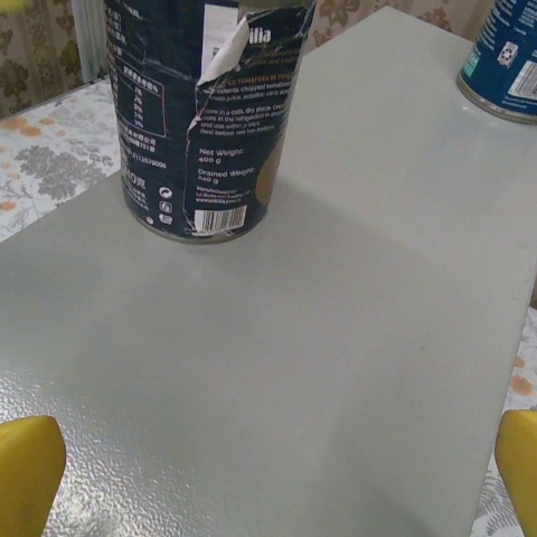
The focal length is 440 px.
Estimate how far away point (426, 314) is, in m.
0.199
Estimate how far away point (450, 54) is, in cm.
40.1
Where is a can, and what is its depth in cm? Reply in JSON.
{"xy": [203, 72], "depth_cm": 14.0}
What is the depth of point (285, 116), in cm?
17.7
